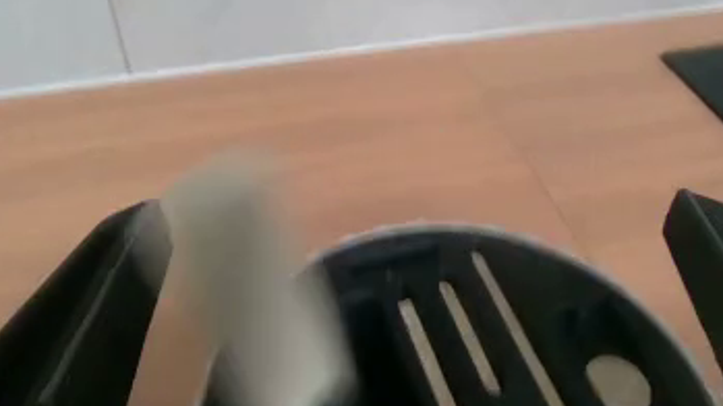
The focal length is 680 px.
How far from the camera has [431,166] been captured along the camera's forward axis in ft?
1.802

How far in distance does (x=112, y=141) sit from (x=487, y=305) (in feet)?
1.410

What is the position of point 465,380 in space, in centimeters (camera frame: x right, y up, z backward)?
(2.8, -4.8, -18.0)

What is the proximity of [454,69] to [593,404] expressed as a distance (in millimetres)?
519

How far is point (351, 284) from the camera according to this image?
0.662 feet

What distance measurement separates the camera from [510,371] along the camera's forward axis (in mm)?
182

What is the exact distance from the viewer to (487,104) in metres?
0.620

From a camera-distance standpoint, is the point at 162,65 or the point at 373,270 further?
the point at 162,65

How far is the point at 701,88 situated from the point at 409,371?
591 millimetres

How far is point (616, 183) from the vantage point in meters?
0.547

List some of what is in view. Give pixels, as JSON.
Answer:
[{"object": "white-handled utensil", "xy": [253, 315]}]

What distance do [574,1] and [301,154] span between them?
0.373m

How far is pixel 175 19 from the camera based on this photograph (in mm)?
616

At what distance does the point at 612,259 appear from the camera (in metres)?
0.481

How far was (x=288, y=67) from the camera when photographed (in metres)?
0.643

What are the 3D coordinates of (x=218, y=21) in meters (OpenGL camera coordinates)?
(-0.131, 0.164, -0.628)

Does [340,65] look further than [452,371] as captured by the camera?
Yes

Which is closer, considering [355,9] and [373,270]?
[373,270]
